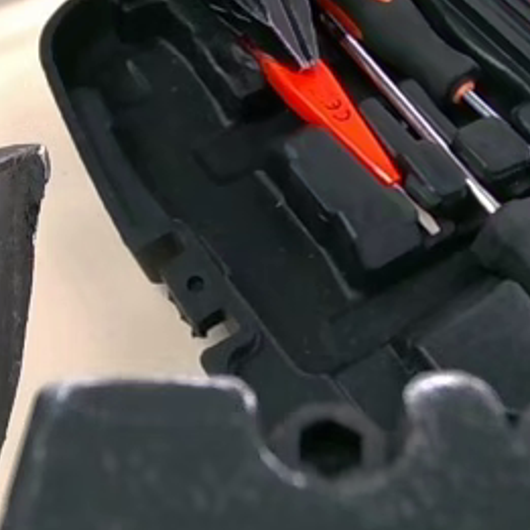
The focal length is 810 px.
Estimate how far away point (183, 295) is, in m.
0.214
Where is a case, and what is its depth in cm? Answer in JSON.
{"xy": [289, 258], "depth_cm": 23.8}
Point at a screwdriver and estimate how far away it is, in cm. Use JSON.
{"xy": [307, 90], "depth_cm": 26.3}
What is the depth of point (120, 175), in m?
0.242
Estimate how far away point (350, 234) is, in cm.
23.0
